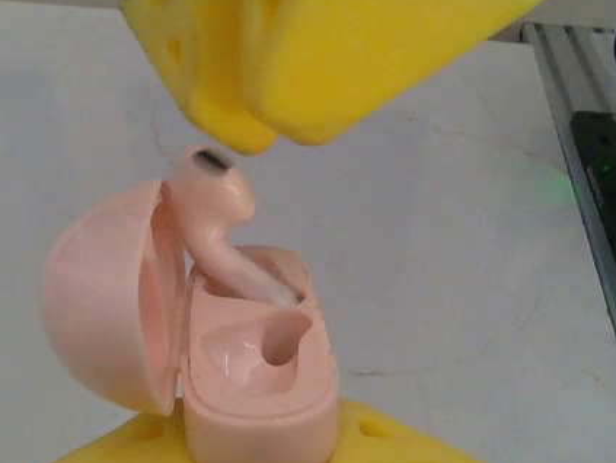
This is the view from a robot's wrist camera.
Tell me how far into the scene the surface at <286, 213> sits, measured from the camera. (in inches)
14.4in.

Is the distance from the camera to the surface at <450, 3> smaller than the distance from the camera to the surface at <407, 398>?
Yes.

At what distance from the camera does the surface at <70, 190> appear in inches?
14.8in.

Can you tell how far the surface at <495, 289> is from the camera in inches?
12.8in.

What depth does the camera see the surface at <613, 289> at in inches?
13.0in.

